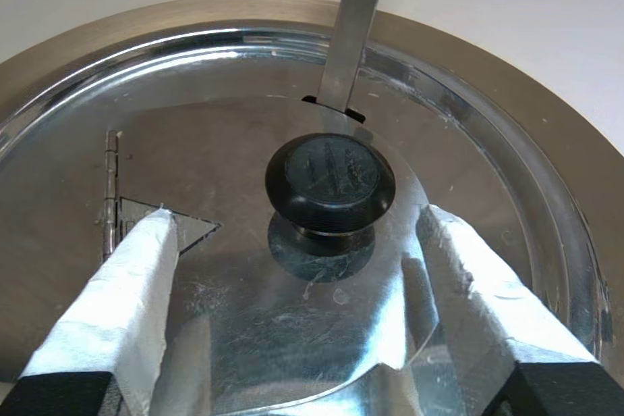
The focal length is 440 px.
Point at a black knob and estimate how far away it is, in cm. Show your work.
Location: (329, 176)
Edge pixels: (266, 184), (394, 184)
Apparent size = 394 - 266 = 128 px
True size: about 4.2 cm
Depth = focal length * true size / apparent size = 440 * 4.2 / 128 = 14.4 cm
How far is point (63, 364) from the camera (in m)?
0.079
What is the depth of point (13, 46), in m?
0.237
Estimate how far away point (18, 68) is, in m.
0.211
